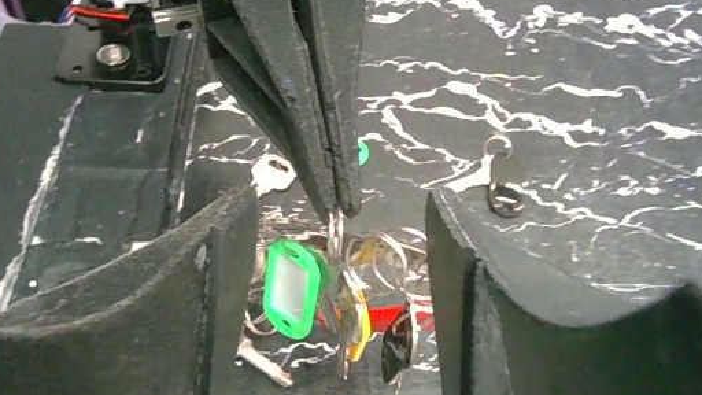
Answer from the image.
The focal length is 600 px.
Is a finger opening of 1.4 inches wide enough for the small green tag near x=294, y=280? yes
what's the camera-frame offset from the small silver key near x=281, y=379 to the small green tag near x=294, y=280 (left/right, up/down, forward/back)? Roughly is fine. 1 inch right / 3 inches up / 3 inches back
